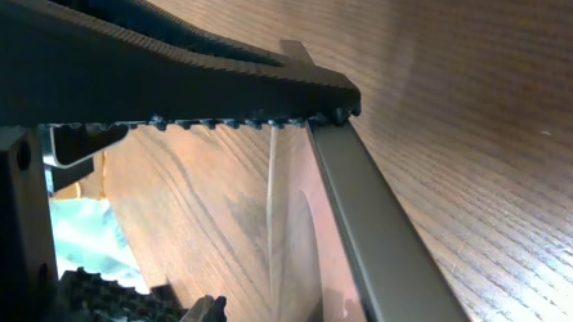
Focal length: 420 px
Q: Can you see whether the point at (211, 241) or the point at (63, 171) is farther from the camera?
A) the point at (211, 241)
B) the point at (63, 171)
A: A)
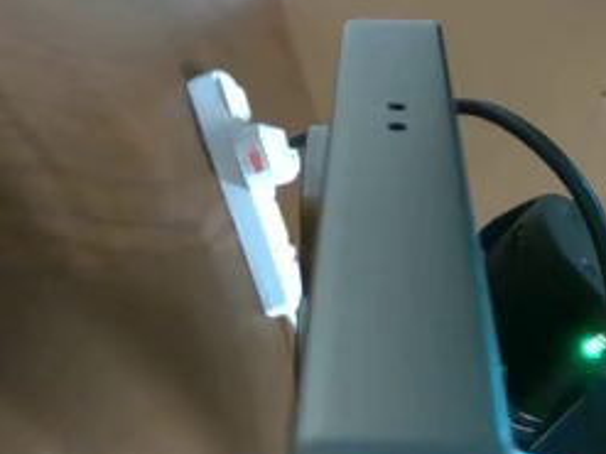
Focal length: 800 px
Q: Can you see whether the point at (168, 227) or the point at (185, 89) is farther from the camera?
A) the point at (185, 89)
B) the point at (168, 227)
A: A)
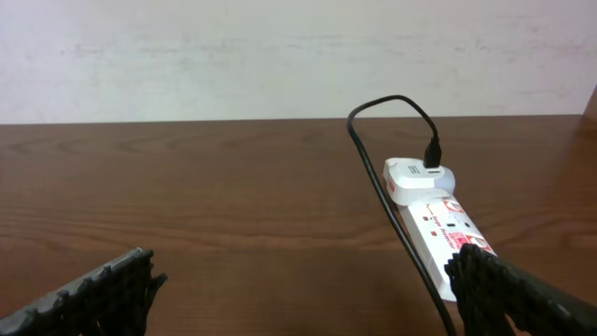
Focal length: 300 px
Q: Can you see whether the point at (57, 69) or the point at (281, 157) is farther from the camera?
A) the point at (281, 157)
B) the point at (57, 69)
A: B)
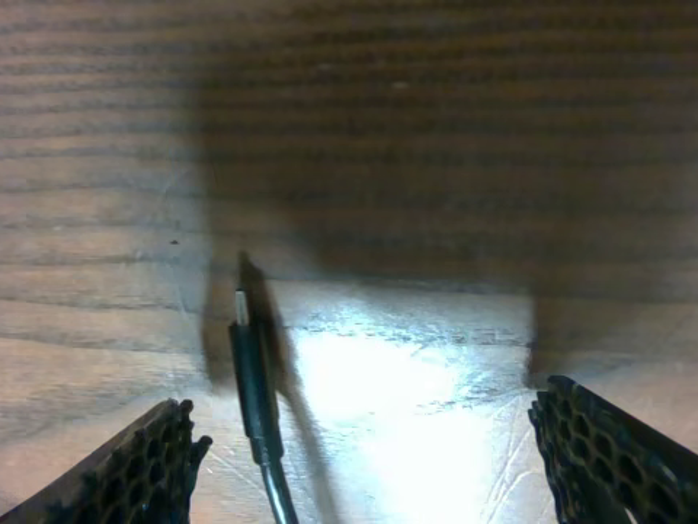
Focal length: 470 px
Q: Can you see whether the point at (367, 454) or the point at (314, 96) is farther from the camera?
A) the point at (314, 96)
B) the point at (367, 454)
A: B)
